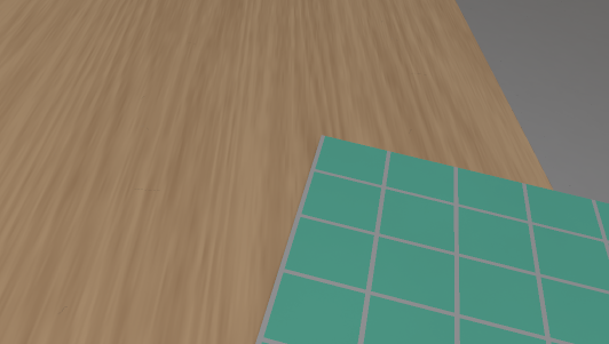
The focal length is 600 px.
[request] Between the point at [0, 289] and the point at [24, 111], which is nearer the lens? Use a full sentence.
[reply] Out of the point at [24, 111] and the point at [0, 289], closest to the camera is the point at [0, 289].
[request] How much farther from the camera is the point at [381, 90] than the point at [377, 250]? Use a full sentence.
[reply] Depth-wise, the point at [381, 90] exceeds the point at [377, 250] by 139 millimeters.
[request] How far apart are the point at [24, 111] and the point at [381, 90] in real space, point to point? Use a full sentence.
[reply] The Euclidean distance from the point at [24, 111] to the point at [381, 90] measures 240 millimeters.
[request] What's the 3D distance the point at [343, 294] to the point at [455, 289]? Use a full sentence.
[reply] The segment joining the point at [343, 294] and the point at [455, 289] has a length of 56 millimeters.
